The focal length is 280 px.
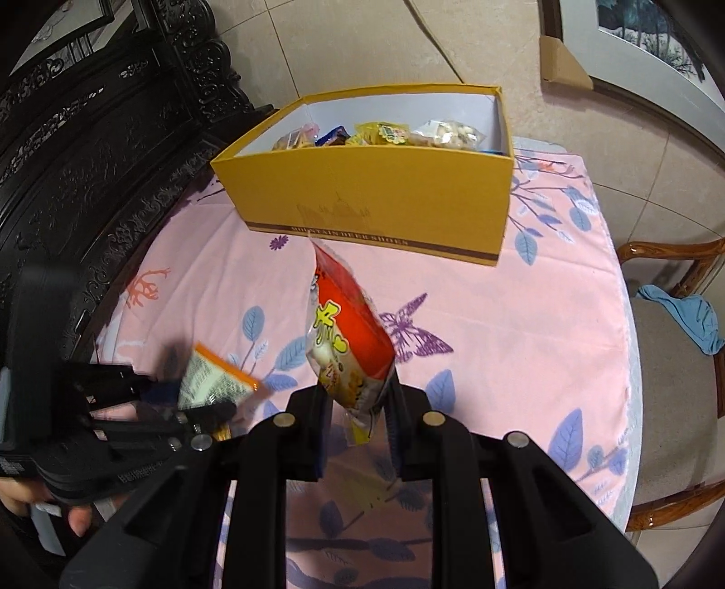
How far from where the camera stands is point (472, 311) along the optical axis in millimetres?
228

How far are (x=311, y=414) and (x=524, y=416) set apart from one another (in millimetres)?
170

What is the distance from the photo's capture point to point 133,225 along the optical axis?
355 millimetres

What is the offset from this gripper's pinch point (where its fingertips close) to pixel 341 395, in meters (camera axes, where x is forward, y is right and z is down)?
(-0.041, -0.007, -0.004)

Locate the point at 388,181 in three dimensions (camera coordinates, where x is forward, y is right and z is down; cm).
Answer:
(21.3, 2.3, -9.3)

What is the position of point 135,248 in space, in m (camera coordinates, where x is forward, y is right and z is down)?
(0.356, -0.382, -0.082)

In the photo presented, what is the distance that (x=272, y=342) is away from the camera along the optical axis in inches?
9.95

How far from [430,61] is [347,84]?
0.165 meters

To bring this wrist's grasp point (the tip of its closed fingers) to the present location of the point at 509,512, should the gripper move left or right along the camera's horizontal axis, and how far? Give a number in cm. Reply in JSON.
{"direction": "right", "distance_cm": 3.5}

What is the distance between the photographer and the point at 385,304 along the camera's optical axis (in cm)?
25.1

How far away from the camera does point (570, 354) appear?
180 millimetres

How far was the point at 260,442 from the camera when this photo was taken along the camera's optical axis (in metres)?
0.064

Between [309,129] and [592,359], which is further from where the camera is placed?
[309,129]

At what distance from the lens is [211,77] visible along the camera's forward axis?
365mm

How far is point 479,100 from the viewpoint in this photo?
28.4 centimetres

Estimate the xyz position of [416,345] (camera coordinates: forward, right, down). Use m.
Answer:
(0.222, 0.046, 0.040)

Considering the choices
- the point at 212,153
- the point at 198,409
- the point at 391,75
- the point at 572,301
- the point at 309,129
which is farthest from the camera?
the point at 212,153

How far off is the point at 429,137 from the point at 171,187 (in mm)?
459

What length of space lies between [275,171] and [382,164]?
0.362ft

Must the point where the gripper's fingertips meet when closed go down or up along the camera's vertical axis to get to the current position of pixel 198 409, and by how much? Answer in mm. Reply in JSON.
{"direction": "down", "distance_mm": 35}

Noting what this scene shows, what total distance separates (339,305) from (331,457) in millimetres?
151

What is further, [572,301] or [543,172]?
[543,172]

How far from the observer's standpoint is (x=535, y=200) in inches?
11.30

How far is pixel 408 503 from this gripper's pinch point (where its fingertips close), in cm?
11.3

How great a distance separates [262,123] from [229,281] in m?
0.232

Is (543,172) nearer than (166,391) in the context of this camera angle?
No

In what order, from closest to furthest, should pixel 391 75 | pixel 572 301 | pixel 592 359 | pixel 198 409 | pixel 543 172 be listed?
pixel 198 409 → pixel 592 359 → pixel 572 301 → pixel 543 172 → pixel 391 75
